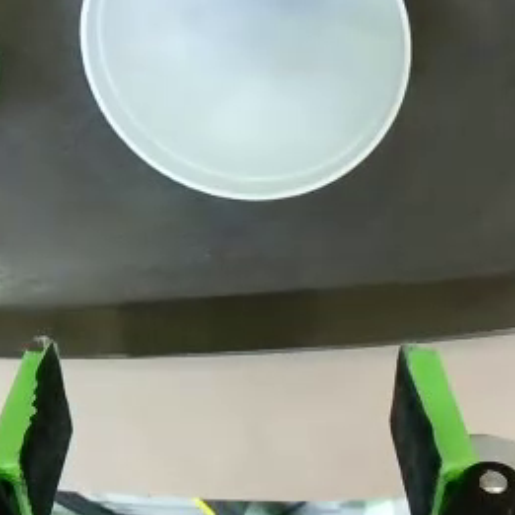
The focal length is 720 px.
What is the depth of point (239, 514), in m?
0.630
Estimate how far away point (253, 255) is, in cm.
34.6
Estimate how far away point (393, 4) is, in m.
0.222
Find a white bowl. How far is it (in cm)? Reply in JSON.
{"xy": [247, 50], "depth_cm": 28.5}
